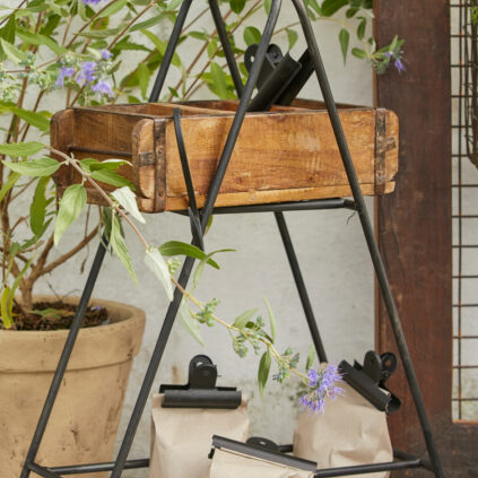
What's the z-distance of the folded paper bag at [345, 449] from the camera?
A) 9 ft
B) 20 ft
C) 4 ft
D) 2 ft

C

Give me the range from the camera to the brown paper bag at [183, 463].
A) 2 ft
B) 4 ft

B

